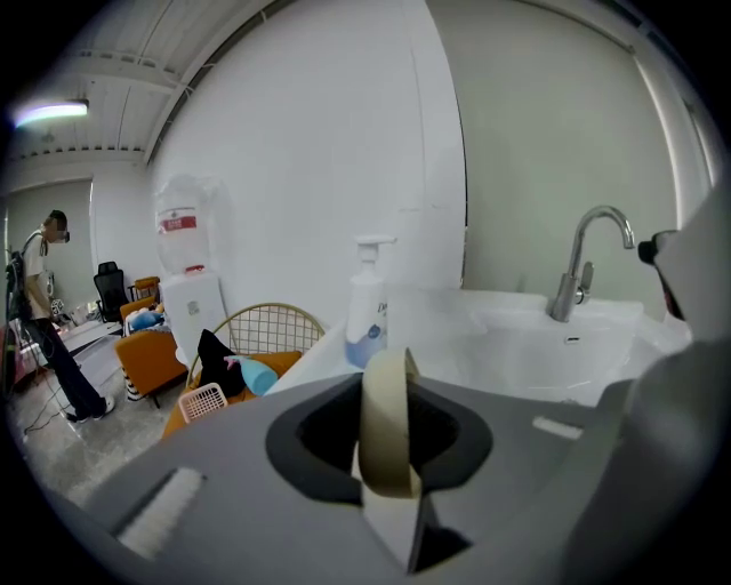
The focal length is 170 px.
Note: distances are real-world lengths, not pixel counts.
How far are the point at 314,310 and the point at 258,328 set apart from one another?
12.08 inches

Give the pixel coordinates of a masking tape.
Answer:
[387, 424]

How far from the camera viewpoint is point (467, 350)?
25.0 cm

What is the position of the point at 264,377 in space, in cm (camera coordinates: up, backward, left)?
(-22.4, -37.2, 26.5)

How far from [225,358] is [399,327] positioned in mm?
539

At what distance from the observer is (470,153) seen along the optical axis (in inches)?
16.16

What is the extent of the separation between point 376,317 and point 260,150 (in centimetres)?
74.7

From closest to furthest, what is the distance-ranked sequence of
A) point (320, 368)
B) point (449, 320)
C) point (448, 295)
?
1. point (320, 368)
2. point (449, 320)
3. point (448, 295)

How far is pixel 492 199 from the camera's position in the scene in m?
0.43

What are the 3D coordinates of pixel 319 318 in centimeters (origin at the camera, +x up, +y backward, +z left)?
(-9.4, -56.0, 16.4)

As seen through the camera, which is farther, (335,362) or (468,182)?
(468,182)

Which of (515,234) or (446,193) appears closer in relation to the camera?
(446,193)

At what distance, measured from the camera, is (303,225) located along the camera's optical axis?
1.620 ft

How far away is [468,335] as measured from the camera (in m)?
0.28

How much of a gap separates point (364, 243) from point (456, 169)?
34.0cm

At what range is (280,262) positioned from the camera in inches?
21.98

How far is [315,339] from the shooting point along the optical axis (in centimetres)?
55.8

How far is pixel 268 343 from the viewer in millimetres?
634
